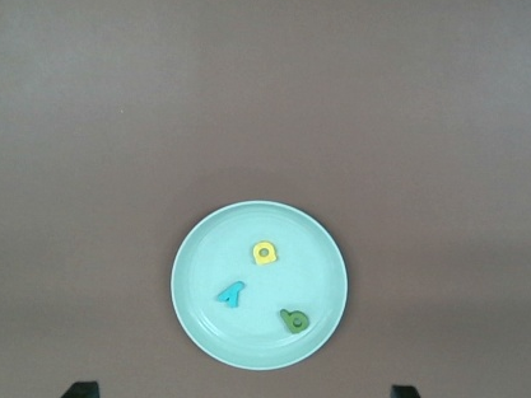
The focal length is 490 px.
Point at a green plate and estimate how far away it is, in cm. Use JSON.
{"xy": [254, 340], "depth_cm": 58.5}
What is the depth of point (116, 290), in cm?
58.3
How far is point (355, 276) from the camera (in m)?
0.576
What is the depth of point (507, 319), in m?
0.583
